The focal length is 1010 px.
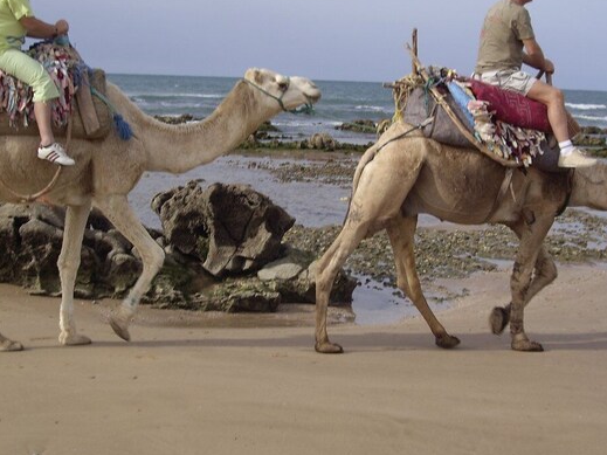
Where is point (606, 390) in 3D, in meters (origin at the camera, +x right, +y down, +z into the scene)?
(1.92, 1.03, 6.35)

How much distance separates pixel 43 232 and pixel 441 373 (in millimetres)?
4036

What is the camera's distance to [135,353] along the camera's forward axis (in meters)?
6.92

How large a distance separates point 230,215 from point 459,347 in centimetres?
333

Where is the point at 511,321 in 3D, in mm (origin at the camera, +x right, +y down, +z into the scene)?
(1613, 725, 7797)

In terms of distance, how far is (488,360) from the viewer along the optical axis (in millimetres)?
7190

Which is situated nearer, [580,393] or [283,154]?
[580,393]

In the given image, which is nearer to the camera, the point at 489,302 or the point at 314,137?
the point at 489,302

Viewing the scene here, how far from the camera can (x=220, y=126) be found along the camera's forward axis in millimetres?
7816

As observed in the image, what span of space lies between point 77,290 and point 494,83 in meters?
4.08

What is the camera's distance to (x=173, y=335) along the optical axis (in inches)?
311

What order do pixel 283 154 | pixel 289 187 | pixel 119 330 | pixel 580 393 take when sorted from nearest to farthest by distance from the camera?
pixel 580 393 → pixel 119 330 → pixel 289 187 → pixel 283 154

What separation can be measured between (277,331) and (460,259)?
4.11 m

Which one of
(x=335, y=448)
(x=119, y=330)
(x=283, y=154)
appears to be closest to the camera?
(x=335, y=448)

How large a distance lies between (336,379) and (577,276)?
5.50 meters

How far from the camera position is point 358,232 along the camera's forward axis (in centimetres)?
748

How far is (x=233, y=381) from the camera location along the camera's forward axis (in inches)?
239

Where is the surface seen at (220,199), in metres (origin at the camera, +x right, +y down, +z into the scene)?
(-0.83, -0.28, 10.19)

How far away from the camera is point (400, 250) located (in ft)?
26.2

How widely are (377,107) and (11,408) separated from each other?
63866 mm

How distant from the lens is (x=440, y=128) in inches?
294

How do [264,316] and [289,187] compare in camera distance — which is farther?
[289,187]

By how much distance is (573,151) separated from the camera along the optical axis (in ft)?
24.4
